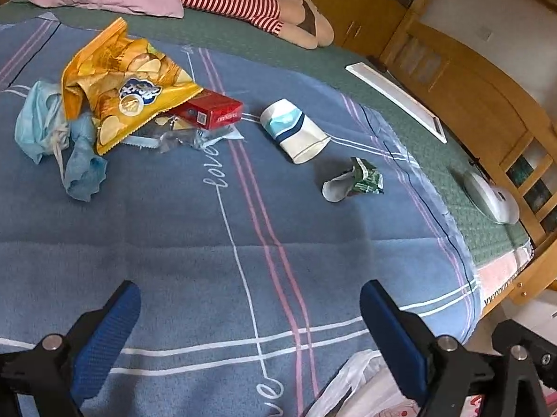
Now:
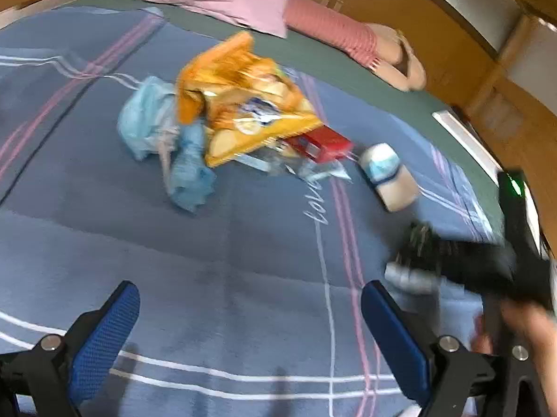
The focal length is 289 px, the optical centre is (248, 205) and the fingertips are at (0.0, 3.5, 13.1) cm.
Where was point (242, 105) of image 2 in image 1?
[122, 89]
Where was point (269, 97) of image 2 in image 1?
[144, 75]
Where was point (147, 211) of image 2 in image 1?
[48, 211]
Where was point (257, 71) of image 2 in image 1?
[131, 53]
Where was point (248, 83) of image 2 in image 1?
[124, 67]
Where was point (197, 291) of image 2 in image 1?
[102, 276]
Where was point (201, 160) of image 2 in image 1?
[91, 150]
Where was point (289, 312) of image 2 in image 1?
[197, 280]
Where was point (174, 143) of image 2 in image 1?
[66, 140]
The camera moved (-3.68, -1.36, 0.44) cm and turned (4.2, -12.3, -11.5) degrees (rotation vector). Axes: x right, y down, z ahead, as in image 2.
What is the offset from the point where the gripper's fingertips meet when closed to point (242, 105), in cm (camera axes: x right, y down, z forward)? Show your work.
Same point in image 1: (122, 89)
Lens distortion: too large to triangulate
Depth by eye ≈ 25.3 cm
Right of the camera ≈ -0.5 cm
Down from the camera ≈ -9.1 cm
From the fingertips = (right, down, depth) − fingertips = (-0.5, -9.1, 25.3) − (0.0, 3.5, 13.1) = (-0.5, -12.6, 12.2) cm
If I closed now, would that point be between the fingertips? no
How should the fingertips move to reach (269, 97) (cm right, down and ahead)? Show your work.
Same point in image 1: (144, 75)
Lens distortion: too large to triangulate
Depth by eye ≈ 24.8 cm
Right of the camera ≈ 1.9 cm
Down from the camera ≈ -9.8 cm
From the fingertips = (right, down, depth) − fingertips = (1.9, -9.8, 24.8) − (0.0, 3.5, 13.1) = (1.9, -13.3, 11.7) cm
If I closed now, would that point be between the fingertips? no
